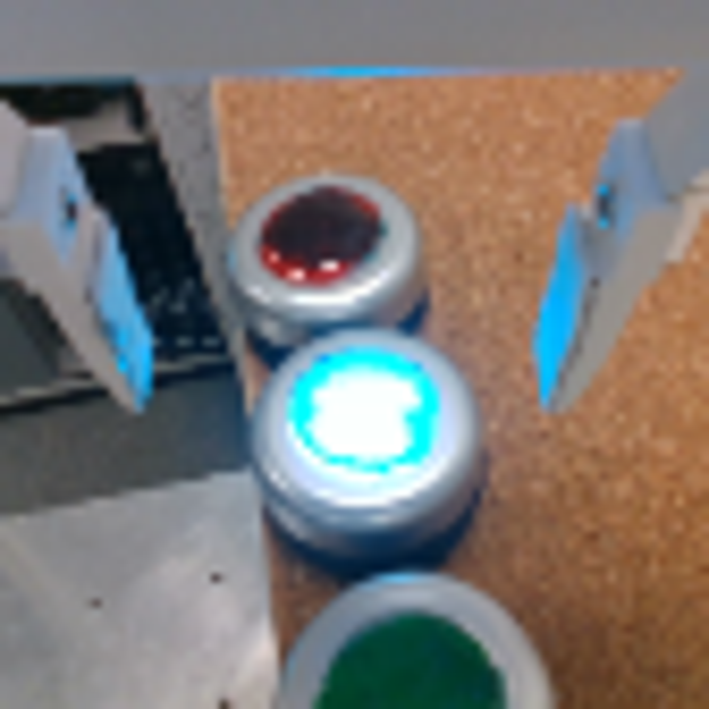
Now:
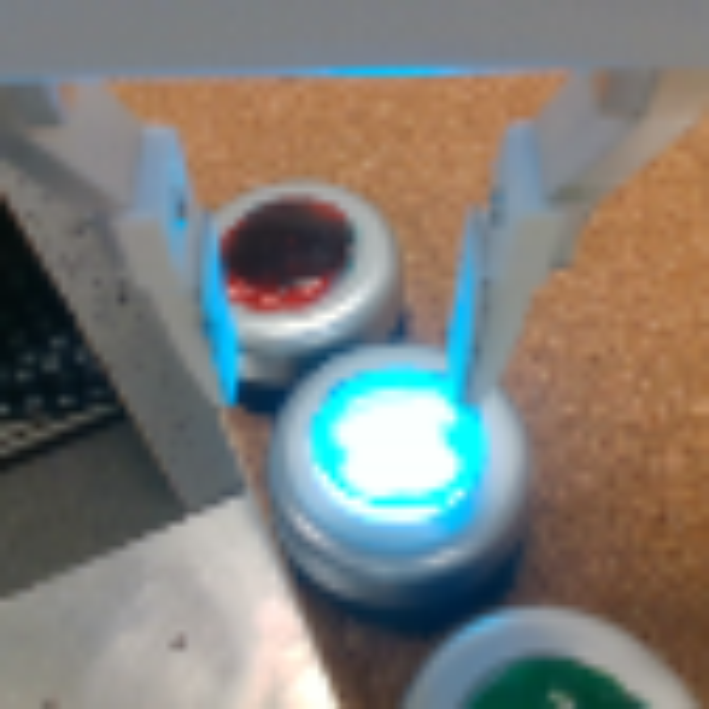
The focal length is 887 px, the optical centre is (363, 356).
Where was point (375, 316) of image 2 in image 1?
[385, 304]
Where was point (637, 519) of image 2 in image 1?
[573, 531]
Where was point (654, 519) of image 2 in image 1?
[588, 534]
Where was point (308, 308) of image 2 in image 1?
[326, 286]
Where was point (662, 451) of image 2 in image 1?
[615, 478]
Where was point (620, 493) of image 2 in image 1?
[565, 506]
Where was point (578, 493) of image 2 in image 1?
[528, 498]
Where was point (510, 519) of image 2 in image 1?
[442, 499]
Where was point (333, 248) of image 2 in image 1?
[360, 238]
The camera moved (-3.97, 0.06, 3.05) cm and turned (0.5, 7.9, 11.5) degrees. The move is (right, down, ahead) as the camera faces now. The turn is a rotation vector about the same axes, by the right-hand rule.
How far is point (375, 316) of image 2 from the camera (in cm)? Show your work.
Same point in image 1: (385, 304)
Lens distortion: small
With the camera's turn undone = (385, 304) rotated by (-0.5, -7.9, -11.5) degrees = (253, 320)
Shift in x = 253 - 375 = -122 px
Pixels from centre = 253 - 363 = -110 px
Depth = (focal length * move right - pixels from centre * move ahead) / shift = (887 * (-3.97) - (-110) * 3.05) / (-122) = (-3521.39 - (-335.5)) / (-122) = -3185.89 / (-122) = 26.1 cm
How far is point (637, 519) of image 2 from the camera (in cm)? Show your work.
Same point in image 1: (573, 531)
Lens distortion: small
With the camera's turn undone = (573, 531) rotated by (-0.5, -7.9, -11.5) degrees = (479, 502)
Shift in x = 479 - 637 = -158 px
Pixels from centre = 479 - 363 = 116 px
Depth = (focal length * move right - pixels from centre * move ahead) / shift = (887 * (-3.97) - 116 * 3.05) / (-158) = (-3521.39 - 353.8) / (-158) = -3875.19 / (-158) = 24.5 cm
